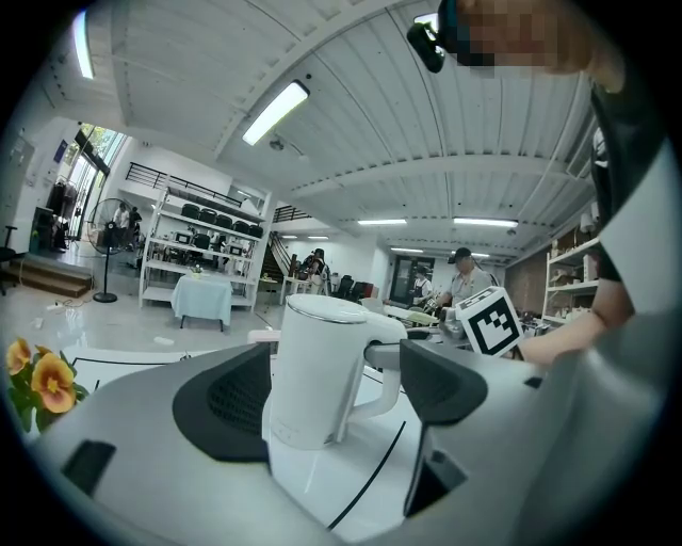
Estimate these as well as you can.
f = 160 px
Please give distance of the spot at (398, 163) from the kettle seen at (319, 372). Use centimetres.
266

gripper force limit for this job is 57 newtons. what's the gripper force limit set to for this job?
57 newtons

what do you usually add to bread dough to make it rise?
yeast

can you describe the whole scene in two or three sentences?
a fisheye view shows a gripper's two jaws around a white jug with a handle, above a white surface with black lines on it. orange flowers are at the left edge and a black and white marker cube is to the right. behind them is a big white room with shelving, a standing fan, ceiling lights and a few people.

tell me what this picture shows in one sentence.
a gripper is closed around a white kettle-like jug in a bright workshop, with people and shelves in the background.

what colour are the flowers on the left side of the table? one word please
orange

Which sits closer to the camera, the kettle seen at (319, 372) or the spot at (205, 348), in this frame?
kettle seen at (319, 372)

